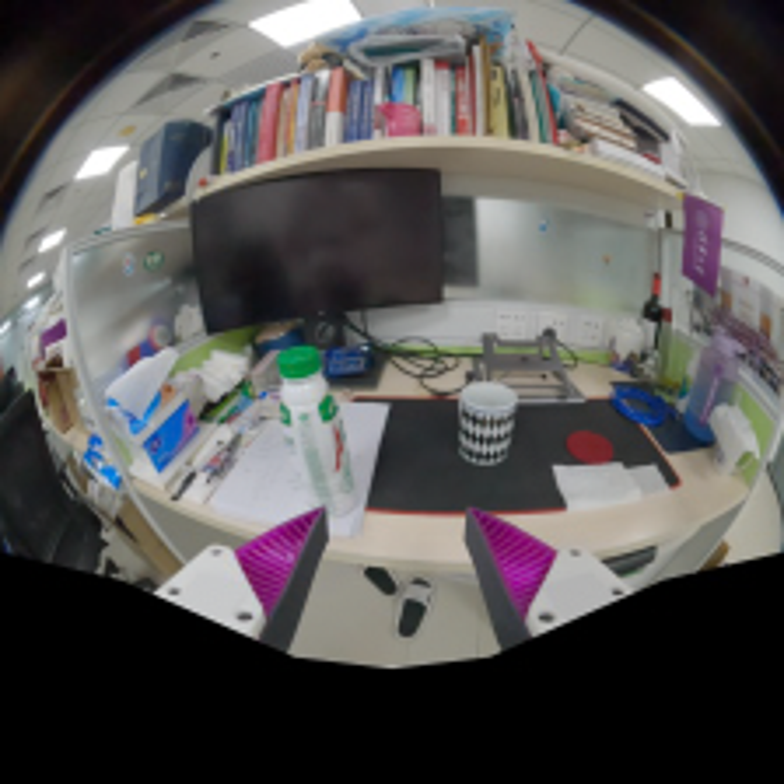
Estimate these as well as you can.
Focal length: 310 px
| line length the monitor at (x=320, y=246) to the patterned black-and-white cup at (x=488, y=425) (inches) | 19 |
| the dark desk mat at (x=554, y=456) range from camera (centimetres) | 41 |
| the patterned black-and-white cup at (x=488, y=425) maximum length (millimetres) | 116 |
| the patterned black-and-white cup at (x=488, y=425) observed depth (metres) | 0.38 |
